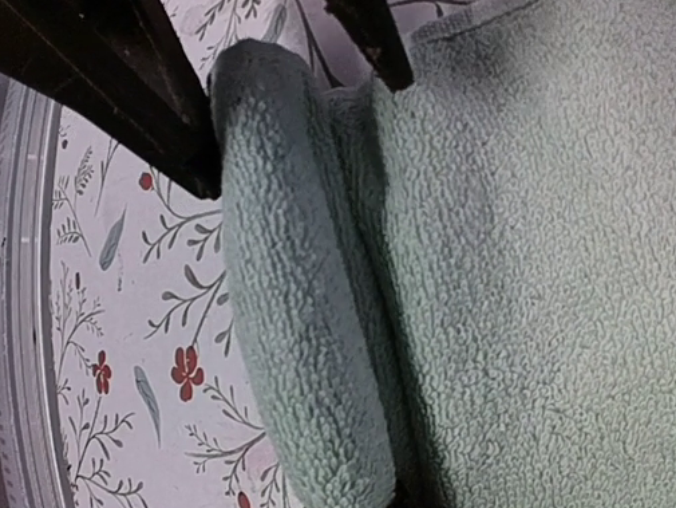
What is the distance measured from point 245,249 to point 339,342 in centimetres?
2.3

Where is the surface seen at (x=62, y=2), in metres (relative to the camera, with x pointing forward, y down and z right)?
(0.065, -0.047, -0.051)

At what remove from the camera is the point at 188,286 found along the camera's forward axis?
150mm

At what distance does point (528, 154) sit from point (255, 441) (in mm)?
108

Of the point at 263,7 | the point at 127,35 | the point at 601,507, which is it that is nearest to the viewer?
the point at 601,507

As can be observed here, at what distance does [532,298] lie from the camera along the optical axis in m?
0.08

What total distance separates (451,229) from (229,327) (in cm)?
8.0

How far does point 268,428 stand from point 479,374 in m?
0.04

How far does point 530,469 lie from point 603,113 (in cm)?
6.8

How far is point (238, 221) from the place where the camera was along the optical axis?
83 millimetres

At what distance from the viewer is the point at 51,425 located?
210 mm

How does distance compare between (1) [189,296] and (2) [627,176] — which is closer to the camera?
(2) [627,176]

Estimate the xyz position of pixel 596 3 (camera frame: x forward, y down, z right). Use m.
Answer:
(0.074, -0.052, 0.052)

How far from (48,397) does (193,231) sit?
0.15 m

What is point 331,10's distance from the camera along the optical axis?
0.226ft

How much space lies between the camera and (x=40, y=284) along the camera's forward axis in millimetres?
226

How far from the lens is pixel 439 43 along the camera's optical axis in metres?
0.09

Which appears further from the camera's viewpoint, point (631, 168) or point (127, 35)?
point (127, 35)

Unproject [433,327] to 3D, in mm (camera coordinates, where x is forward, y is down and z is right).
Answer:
(87, 14, 19)

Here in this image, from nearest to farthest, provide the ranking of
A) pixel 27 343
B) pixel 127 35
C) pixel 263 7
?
pixel 127 35
pixel 263 7
pixel 27 343

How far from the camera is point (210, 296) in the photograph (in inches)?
5.64

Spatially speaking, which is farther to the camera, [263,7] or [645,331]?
[263,7]

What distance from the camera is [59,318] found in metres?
0.21
